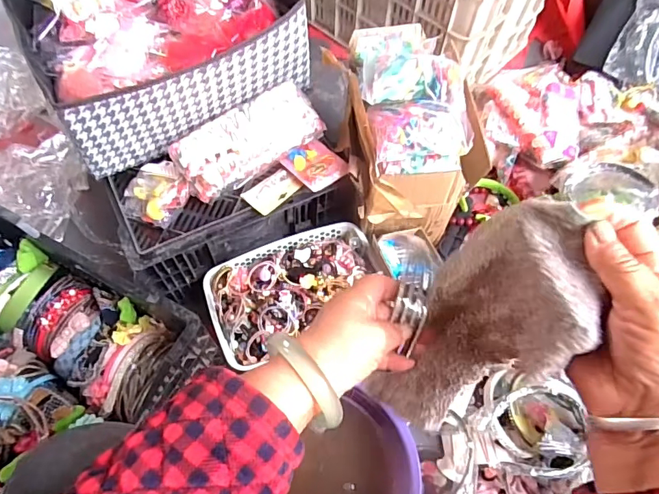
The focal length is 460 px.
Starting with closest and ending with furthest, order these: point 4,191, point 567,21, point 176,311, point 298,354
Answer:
point 298,354, point 176,311, point 4,191, point 567,21

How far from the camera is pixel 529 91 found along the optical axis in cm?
100.9

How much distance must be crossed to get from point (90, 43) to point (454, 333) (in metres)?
0.65

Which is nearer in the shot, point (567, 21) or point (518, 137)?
point (518, 137)

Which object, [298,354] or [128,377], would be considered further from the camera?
[128,377]

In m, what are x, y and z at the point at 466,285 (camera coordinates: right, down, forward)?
(0.103, 0.030, 0.358)

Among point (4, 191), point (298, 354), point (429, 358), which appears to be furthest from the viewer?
point (4, 191)

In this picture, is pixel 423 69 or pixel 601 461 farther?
pixel 423 69

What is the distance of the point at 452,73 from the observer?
690 mm

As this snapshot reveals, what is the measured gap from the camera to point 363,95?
2.278ft

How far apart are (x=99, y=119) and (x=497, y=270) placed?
570 mm

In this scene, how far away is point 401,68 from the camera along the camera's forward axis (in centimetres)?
69.5

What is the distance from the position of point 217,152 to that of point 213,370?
0.47 metres

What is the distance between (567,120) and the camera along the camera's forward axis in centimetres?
99.1

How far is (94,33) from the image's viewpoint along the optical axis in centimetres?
68.5

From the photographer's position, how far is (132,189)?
71.2 cm

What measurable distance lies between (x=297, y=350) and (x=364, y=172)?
0.46 metres

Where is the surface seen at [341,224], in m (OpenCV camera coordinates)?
(0.021, -0.041, 0.862)

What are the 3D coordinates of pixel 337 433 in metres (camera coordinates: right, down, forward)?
(0.011, 0.291, 0.705)

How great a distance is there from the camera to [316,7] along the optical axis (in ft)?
3.96

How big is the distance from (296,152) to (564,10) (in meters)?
0.84

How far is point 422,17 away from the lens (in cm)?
99.9

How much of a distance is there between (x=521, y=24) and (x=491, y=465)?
964mm
